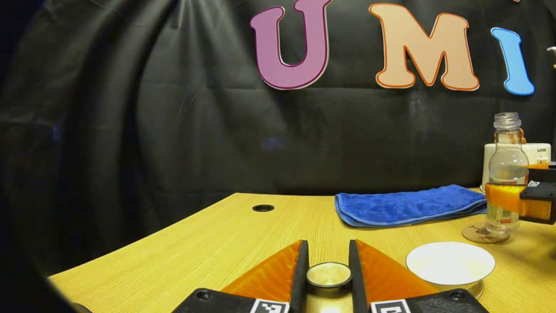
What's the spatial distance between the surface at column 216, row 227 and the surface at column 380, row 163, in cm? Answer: 45.4
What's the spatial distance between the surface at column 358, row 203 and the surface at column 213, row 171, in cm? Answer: 42.3
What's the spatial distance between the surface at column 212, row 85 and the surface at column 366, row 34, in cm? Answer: 48.1
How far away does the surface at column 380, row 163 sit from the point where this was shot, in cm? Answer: 57.9
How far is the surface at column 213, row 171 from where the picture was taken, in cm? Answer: 66.5
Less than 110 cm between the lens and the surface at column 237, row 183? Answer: Yes.
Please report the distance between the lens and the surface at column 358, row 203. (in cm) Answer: 45.8
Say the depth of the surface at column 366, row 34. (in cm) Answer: 52.6
